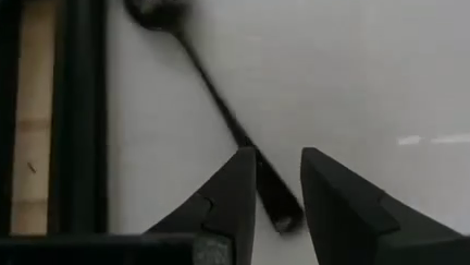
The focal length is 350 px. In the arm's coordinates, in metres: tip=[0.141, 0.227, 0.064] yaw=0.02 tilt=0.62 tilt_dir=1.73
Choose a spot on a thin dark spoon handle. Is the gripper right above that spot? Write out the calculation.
Thin dark spoon handle: at (282, 206)
Spot straight below the gripper: (282, 174)
Error right in the image ≈ 0.000 m
Error up in the image ≈ -0.015 m
Image right, in the arm's axes = (cos(yaw), sin(yaw)) = (cos(0.02), sin(0.02)) = (1.000, 0.020)
Image up, in the arm's axes = (-sin(yaw), cos(yaw)) = (-0.020, 1.000)
Move = error right × image right + error up × image up = 0.000 × (1.000, 0.020) + (-0.015) × (-0.020, 1.000) = (0.000, -0.015) m
Goal = tip + move = (0.141, 0.227) + (0.000, -0.015) = (0.141, 0.212) m
Distance to move = √(0.000² + (-0.015)²) = 0.015 m
Lined up (within 0.02 m)? 0.015 < 0.02, so yes
